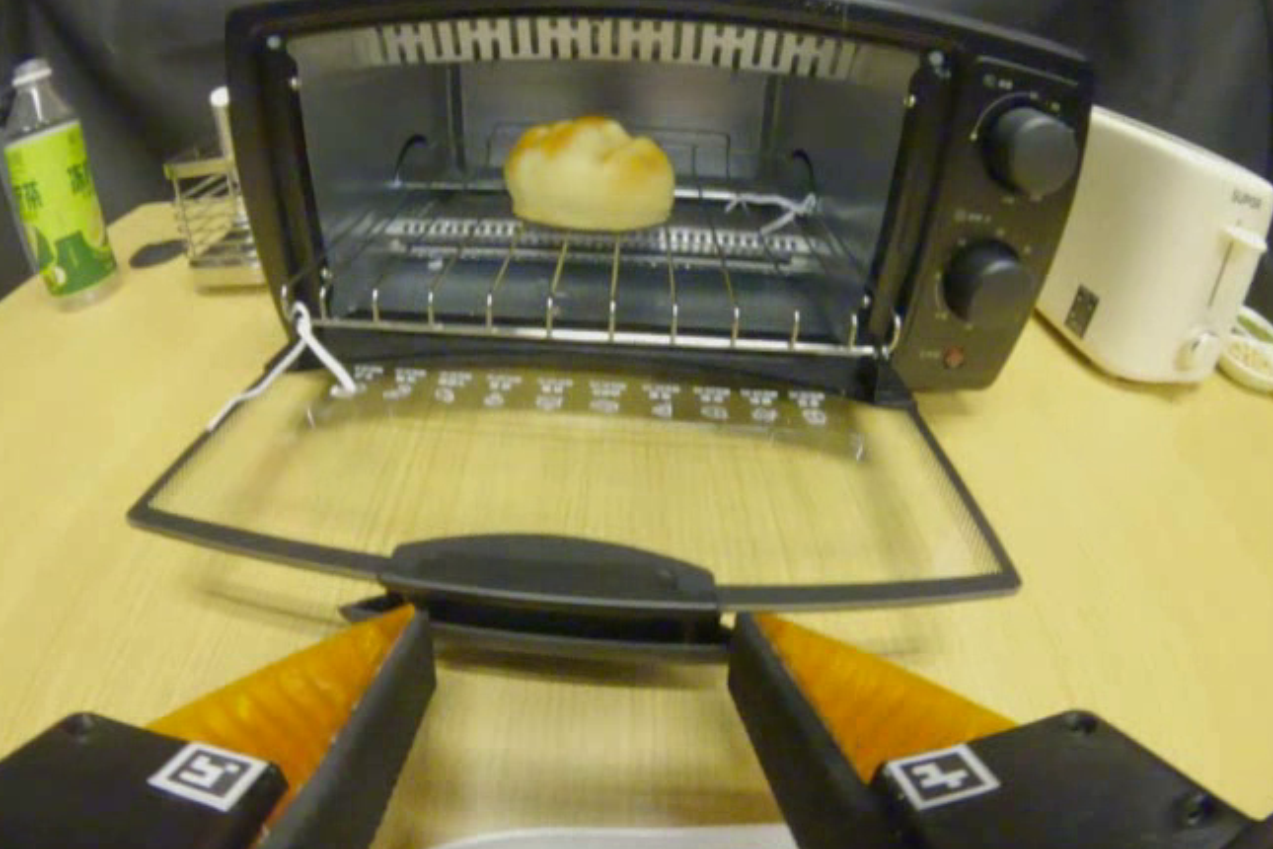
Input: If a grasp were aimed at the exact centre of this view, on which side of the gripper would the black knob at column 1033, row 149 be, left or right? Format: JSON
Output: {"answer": "right"}
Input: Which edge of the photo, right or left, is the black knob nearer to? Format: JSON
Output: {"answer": "right"}
